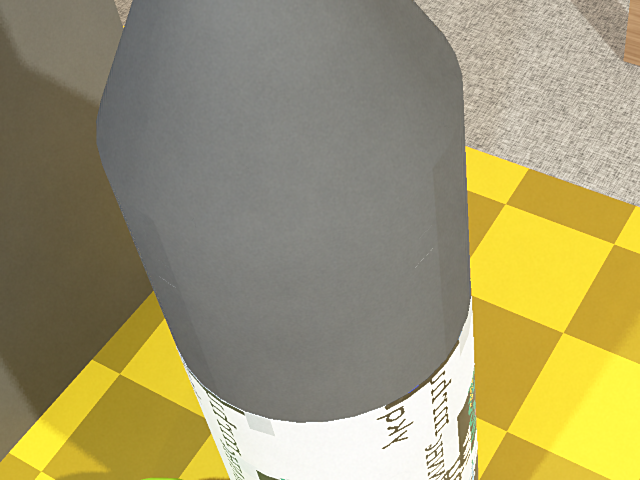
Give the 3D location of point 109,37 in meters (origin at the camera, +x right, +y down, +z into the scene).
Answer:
(-0.082, -0.079, 0.440)

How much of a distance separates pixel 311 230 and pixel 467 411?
131 mm

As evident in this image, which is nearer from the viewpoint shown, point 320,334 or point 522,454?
point 320,334

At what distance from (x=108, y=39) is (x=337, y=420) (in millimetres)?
206

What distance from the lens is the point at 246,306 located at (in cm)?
26.3

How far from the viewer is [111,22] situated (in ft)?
1.44

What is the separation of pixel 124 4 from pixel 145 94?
1840 mm

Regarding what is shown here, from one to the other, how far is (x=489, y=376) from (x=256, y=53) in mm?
287

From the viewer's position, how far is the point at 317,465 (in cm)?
32.1

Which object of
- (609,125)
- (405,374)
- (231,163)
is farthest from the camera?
(609,125)

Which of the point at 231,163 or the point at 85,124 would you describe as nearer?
the point at 231,163

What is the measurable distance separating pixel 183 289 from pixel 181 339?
0.04m

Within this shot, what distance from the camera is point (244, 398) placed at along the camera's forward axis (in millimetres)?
301

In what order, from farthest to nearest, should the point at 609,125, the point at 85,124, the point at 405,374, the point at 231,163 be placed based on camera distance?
the point at 609,125 → the point at 85,124 → the point at 405,374 → the point at 231,163

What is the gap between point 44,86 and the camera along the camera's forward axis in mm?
421

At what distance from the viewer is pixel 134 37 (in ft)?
0.80

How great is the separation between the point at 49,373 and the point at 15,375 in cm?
2.1

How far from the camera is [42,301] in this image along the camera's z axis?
46.9cm

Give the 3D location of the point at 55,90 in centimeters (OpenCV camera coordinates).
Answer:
(-9.9, -5.6, 42.6)

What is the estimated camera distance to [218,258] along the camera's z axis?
25.0 centimetres

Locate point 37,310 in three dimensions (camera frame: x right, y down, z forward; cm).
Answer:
(-11.7, 2.9, 46.8)

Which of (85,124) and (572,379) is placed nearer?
(85,124)

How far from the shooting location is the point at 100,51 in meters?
0.44
